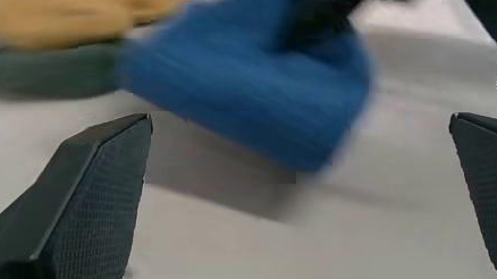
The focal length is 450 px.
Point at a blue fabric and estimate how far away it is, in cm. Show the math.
Location: (212, 67)
Edges: (173, 20), (361, 108)
Span in pixels = √((361 − 173)² + (108 − 20)²) = 208 px
Real span ≈ 8.0 cm
Depth = focal length × real span / span in pixels = 450 × 8.0 / 208 = 17.3 cm
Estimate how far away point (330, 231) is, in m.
0.15
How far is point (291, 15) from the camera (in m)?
0.19
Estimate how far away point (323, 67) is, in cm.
18.3
